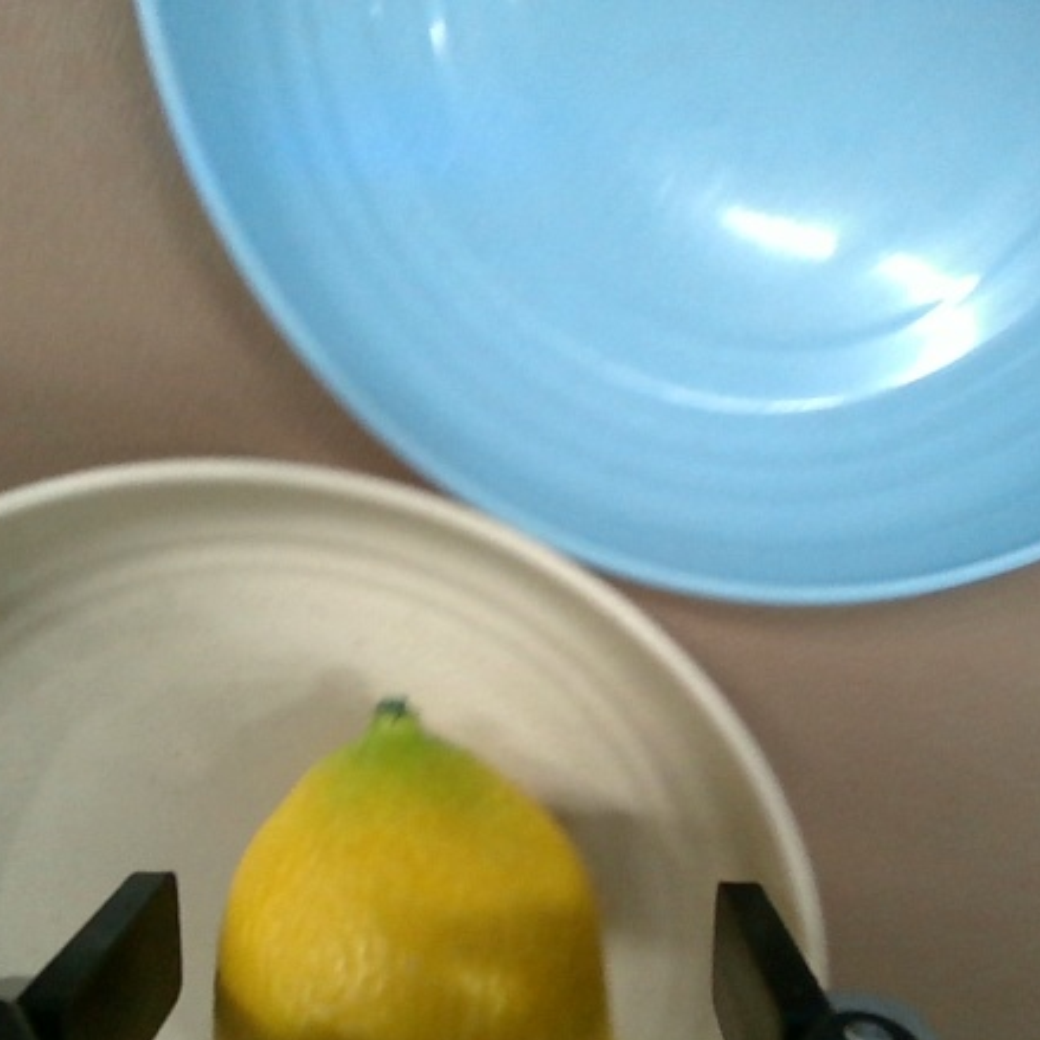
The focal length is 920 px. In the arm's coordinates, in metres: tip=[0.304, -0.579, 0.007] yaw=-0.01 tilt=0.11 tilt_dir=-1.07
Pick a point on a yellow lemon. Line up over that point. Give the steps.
Yellow lemon: pixel (413, 960)
Going straight down, the gripper lands at: (449, 925)
Offset right in the picture ≈ -0.004 m
Offset up in the picture ≈ 0.017 m, after correcting for the viewing angle (in raw pixels, the point is below the landing spot)
Picture right, in the arm's axes = (cos(yaw), sin(yaw)) = (cos(-0.01), sin(-0.01)) = (1.000, -0.010)
Picture up, in the arm's axes = (-sin(yaw), cos(yaw)) = (0.010, 1.000)
Move = offset right × picture right + offset up × picture up = -0.004 × (1.000, -0.010) + 0.017 × (0.010, 1.000) = (-0.004, 0.017) m
Target = tip + move = (0.304, -0.579) + (-0.004, 0.017) = (0.300, -0.562) m
Distance to move = √((-0.004)² + 0.017²) = 0.017 m
Lined up already (within 0.02 m)? 0.017 < 0.02, so yes
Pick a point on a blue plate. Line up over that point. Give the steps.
Blue plate: pixel (780, 302)
Going straight down, the gripper lands at: (449, 925)
Offset right in the picture ≈ 0.060 m
Offset up in the picture ≈ 0.109 m
Picture right, in the arm's axes = (cos(yaw), sin(yaw)) = (cos(-0.01), sin(-0.01)) = (1.000, -0.010)
Picture up, in the arm's axes = (-sin(yaw), cos(yaw)) = (0.010, 1.000)
Move = offset right × picture right + offset up × picture up = 0.060 × (1.000, -0.010) + 0.109 × (0.010, 1.000) = (0.061, 0.108) m
Target = tip + move = (0.304, -0.579) + (0.061, 0.108) = (0.365, -0.471) m
Distance to move = √(0.061² + 0.108²) = 0.124 m
Lined up already (within 0.02 m)? 0.124 ≥ 0.02, so no
